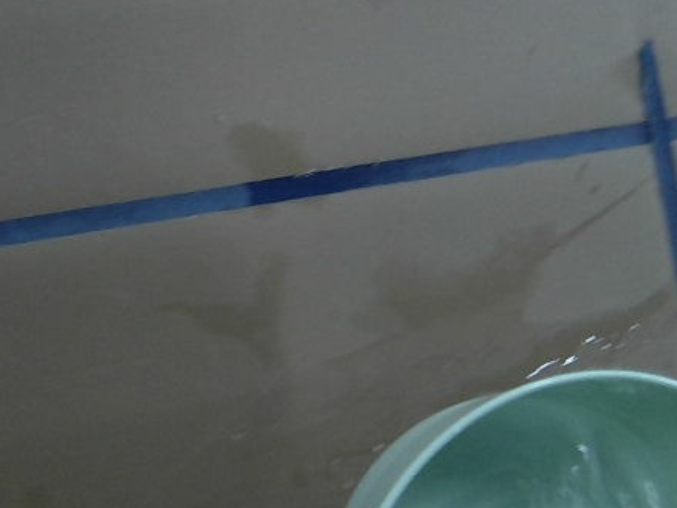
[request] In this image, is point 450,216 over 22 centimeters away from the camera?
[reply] Yes
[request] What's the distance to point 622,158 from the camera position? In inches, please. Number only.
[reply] 12.8
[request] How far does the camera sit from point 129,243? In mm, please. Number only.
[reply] 280
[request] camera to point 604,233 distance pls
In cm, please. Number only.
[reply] 32.2
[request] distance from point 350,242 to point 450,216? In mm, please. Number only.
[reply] 44
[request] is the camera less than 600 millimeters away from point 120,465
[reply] Yes
